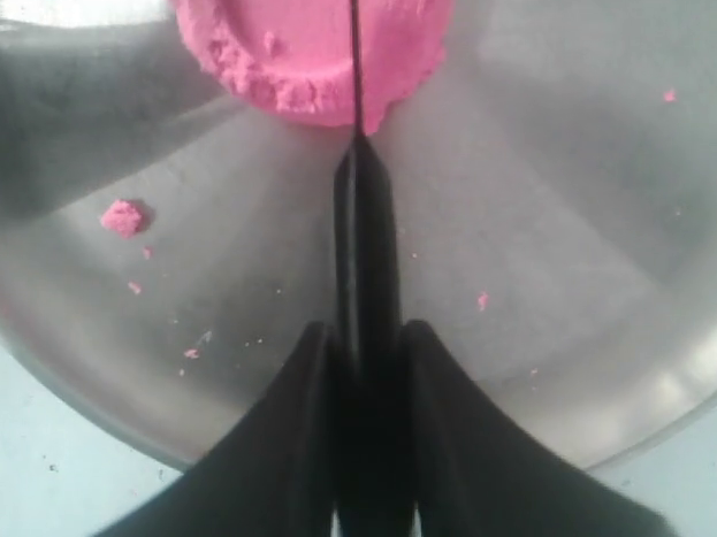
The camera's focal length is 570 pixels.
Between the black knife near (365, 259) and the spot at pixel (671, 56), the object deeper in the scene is the spot at pixel (671, 56).
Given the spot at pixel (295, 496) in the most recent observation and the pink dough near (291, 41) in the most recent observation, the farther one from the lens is the pink dough near (291, 41) in the most recent observation.
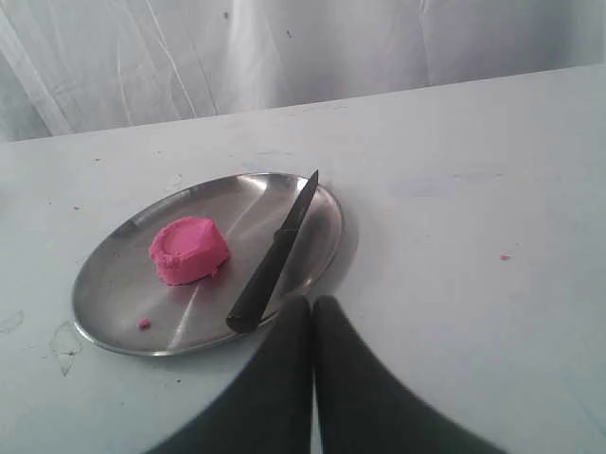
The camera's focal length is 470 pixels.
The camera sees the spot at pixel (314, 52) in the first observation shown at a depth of 13.4 cm.
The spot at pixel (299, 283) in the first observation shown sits 15.6 cm from the camera.
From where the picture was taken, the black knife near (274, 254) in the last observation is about 39.2 cm away.
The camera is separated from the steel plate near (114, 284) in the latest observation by 46.0 cm.
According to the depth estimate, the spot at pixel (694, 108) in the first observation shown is 16.3 cm from the camera.
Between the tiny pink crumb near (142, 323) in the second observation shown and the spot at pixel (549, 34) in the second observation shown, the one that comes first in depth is the tiny pink crumb near (142, 323) in the second observation shown.
